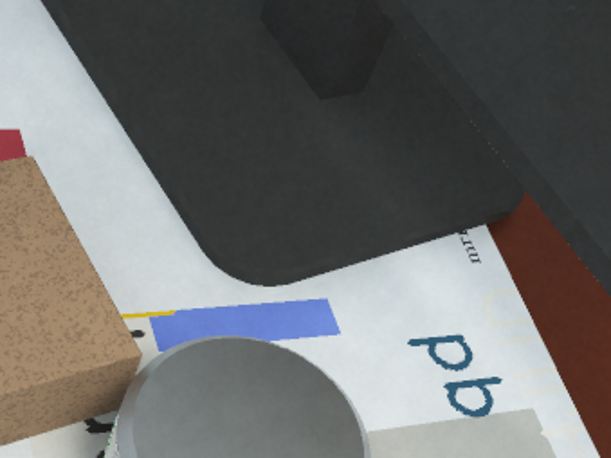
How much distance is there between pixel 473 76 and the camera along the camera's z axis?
44.8 cm

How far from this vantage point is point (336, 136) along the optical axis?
537mm

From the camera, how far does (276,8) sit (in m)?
0.56

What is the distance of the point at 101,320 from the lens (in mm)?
405

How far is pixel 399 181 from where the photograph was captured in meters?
0.53
